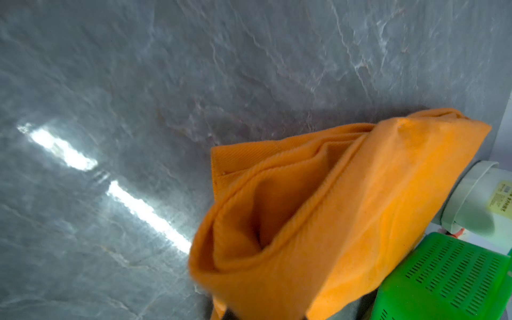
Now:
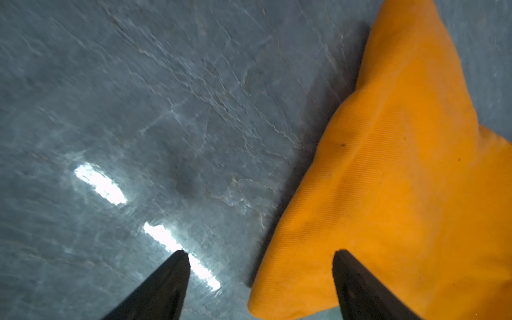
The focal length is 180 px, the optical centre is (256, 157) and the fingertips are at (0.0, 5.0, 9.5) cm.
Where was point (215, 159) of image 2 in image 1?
[169, 70]
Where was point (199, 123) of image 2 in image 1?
[141, 5]
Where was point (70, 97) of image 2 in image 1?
out of view
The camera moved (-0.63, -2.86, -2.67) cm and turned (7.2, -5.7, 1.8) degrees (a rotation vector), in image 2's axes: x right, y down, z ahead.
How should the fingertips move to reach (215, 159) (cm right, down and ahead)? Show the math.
Match in image 1: (169, 70)
Lens distortion: small
Without the rotation = (169, 70) rotated by (-7.2, 5.7, -1.8) degrees = (192, 102)
Parallax in y = 102 − 159 = -57 px
Pixels from centre = 102 − 157 = -55 px
Depth = (focal length × move down − pixels from centre × move ahead) / parallax = (180 × (-2.86) − (-55) × (-2.67)) / (-57) = (-514.8 − 146.85) / (-57) = -661.65 / (-57) = 11.6 cm
Right of the camera = (x − centre x) × depth / focal length = (215 − 256) × 11.6 / 180 = -2.6 cm
Down from the camera = (y − centre y) × depth / focal length = (159 − 157) × 11.6 / 180 = 0.1 cm
Offset = (right, down, depth) − fingertips = (-2.6, 0.1, 11.6) − (0.0, 5.0, 9.5) = (-2.6, -4.9, 2.1) cm
If I closed now, would that point be between the fingertips? no
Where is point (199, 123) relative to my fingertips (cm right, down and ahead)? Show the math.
Match in image 1: (141, 5)
Lens distortion: small
Without the rotation = (141, 5) rotated by (-7.2, 5.7, -1.8) degrees = (170, 50)
Parallax in y = 50 − 123 = -73 px
Pixels from centre = 50 − 157 = -107 px
Depth = (focal length × move down − pixels from centre × move ahead) / parallax = (180 × (-2.86) − (-107) × (-2.67)) / (-73) = (-514.8 − 285.69) / (-73) = -800.49 / (-73) = 11.0 cm
Right of the camera = (x − centre x) × depth / focal length = (199 − 256) × 11.0 / 180 = -3.5 cm
Down from the camera = (y − centre y) × depth / focal length = (123 − 157) × 11.0 / 180 = -2.1 cm
Offset = (right, down, depth) − fingertips = (-3.5, -2.1, 11.0) − (0.0, 5.0, 9.5) = (-3.5, -7.1, 1.5) cm
If I closed now, would that point be between the fingertips? no
